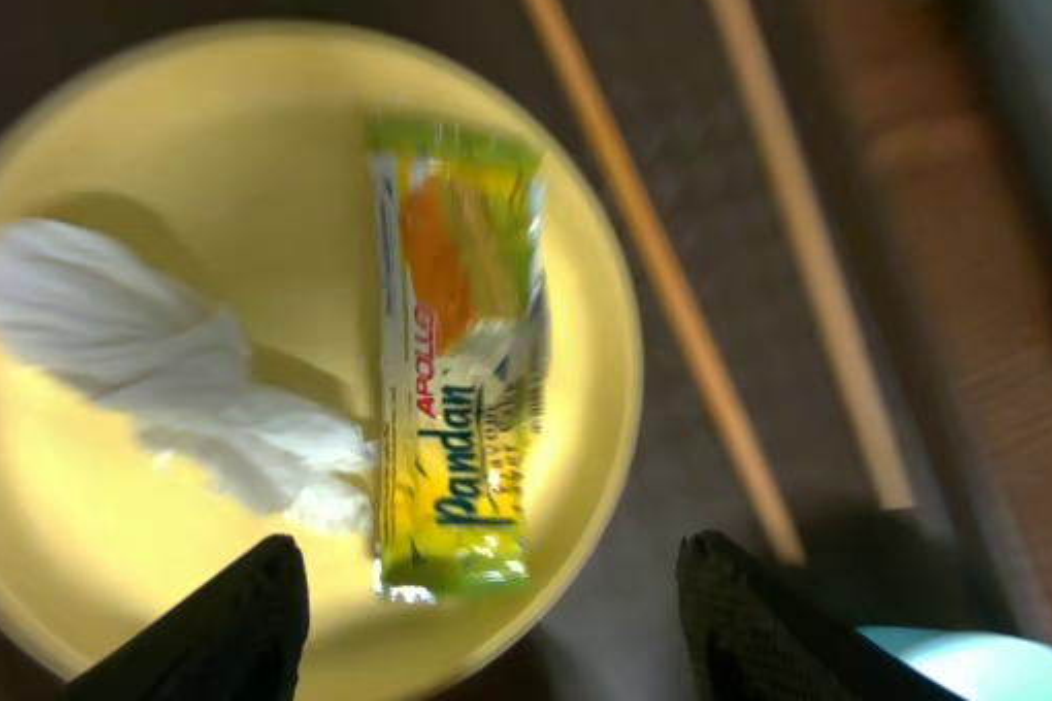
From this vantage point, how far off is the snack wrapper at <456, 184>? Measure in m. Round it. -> 0.20m
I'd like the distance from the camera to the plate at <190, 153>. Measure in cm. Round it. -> 19cm
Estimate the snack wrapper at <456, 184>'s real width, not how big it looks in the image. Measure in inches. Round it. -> 2in
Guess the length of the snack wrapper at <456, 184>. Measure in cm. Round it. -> 13cm
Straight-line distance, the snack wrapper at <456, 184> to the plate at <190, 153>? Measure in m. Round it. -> 0.08m
